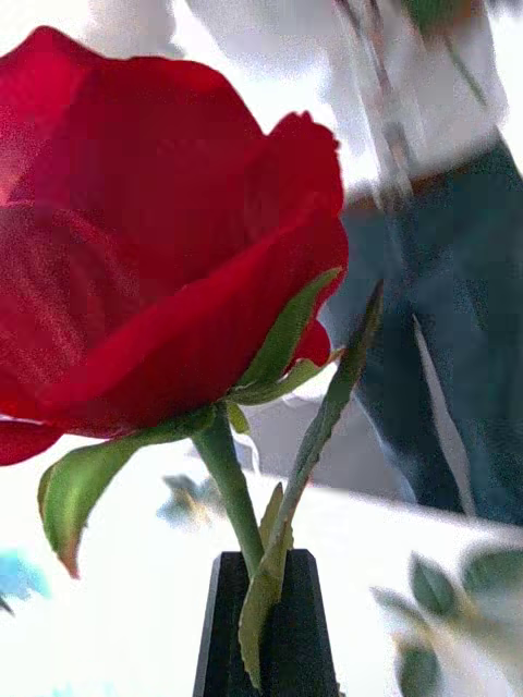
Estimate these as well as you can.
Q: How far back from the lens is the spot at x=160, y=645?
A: 40.3 cm
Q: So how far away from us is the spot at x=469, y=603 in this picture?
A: 33.4 cm
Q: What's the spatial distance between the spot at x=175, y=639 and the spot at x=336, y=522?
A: 19.1 cm
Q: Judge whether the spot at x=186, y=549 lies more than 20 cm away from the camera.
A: Yes
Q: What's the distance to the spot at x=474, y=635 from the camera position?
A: 31.8 cm
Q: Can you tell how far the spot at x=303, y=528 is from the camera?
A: 45.6 cm
